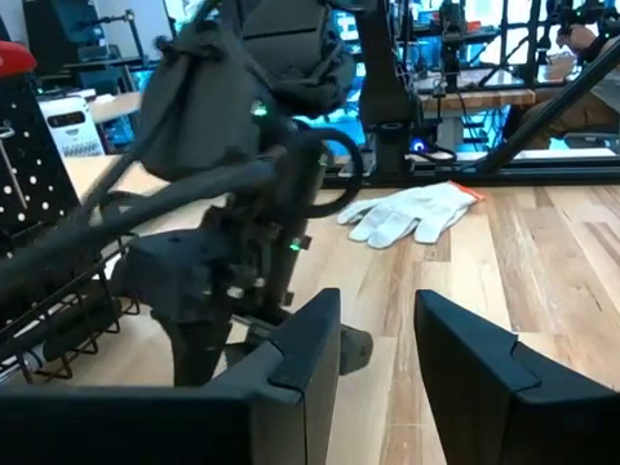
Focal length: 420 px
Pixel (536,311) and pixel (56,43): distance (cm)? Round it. 445
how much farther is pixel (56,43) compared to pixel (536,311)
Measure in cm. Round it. 338
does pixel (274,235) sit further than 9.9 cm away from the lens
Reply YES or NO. YES
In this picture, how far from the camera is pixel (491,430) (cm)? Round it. 6
